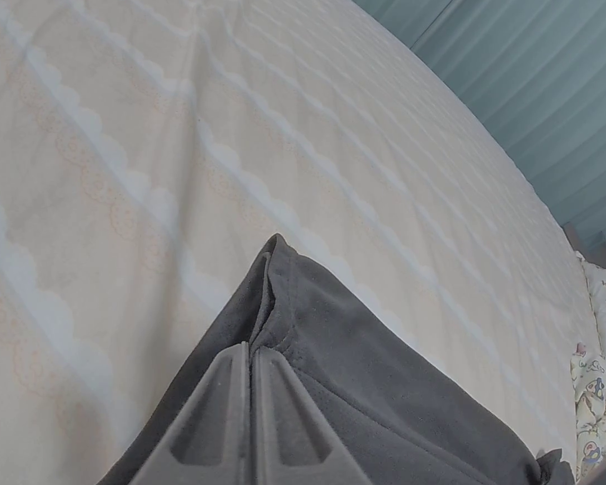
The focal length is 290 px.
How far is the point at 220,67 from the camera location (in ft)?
0.771

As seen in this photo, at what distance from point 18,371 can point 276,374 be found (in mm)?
107

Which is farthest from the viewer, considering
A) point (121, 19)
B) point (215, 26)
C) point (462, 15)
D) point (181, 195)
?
point (462, 15)

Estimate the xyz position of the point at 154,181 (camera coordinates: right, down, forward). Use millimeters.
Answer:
(-85, -34, 149)

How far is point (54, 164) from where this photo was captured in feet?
0.383

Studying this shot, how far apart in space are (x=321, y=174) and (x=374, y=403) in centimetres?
17.6

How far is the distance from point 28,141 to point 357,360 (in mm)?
240

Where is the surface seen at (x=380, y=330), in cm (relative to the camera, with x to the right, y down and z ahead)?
(5.5, 6.2, 20.2)

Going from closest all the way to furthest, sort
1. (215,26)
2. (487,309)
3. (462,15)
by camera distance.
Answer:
(215,26), (487,309), (462,15)

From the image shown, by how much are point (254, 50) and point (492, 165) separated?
0.687 metres

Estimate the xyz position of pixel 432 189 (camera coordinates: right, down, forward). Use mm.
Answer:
(171, -65, 365)

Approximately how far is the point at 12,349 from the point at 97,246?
0.062m

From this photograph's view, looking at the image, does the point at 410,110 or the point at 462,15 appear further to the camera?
the point at 462,15

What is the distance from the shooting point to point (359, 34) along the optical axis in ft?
2.050

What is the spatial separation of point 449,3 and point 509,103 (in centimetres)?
53.7

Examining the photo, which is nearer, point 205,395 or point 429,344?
point 205,395

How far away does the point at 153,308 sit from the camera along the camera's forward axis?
0.124 metres

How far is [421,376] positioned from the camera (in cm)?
20.5

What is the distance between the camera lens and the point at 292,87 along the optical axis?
28.6 cm

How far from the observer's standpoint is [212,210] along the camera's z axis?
0.168 meters

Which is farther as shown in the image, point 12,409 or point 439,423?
point 439,423

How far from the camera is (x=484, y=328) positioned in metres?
0.294

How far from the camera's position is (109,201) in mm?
131
